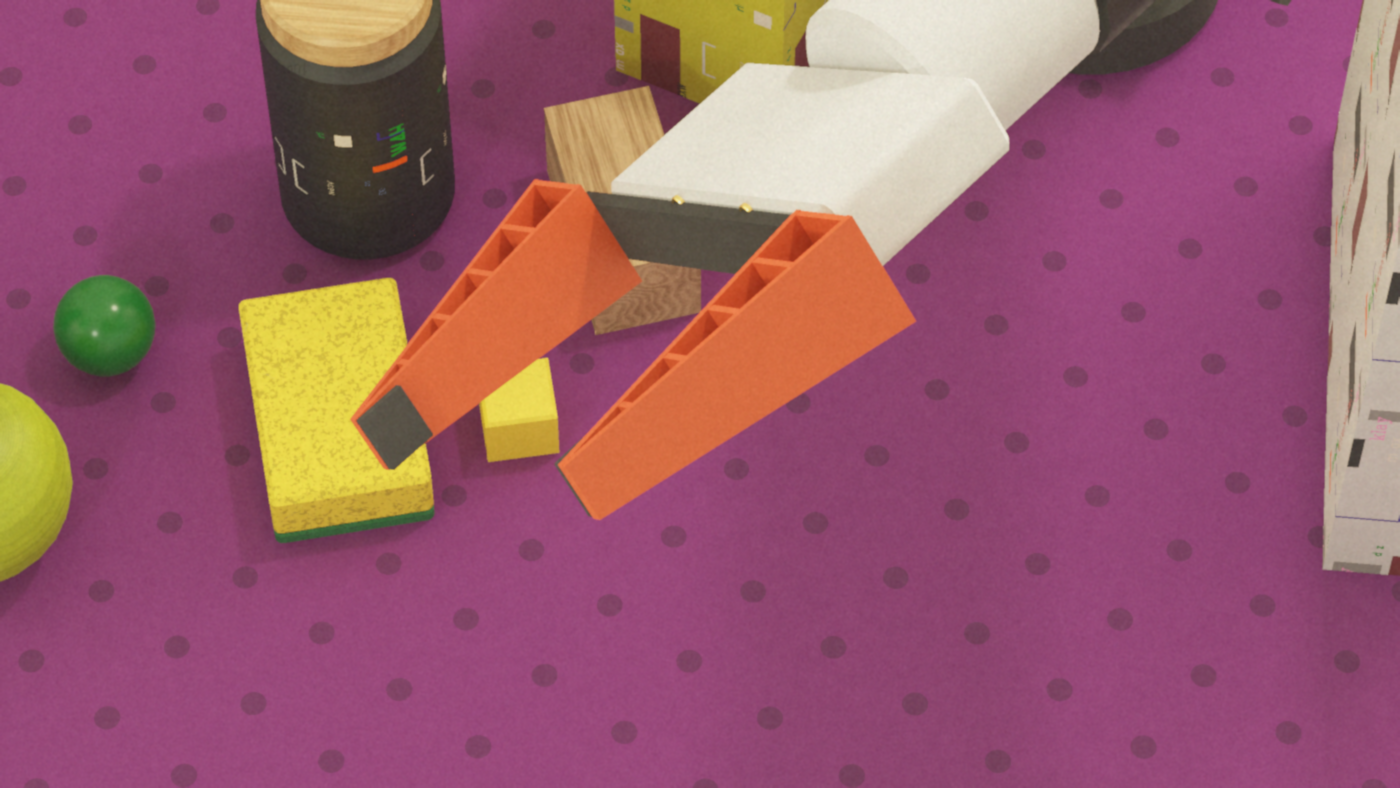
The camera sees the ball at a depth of 5.2 ft.
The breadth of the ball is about 0.1 ft.
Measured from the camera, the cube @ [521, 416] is 5.2 ft away.
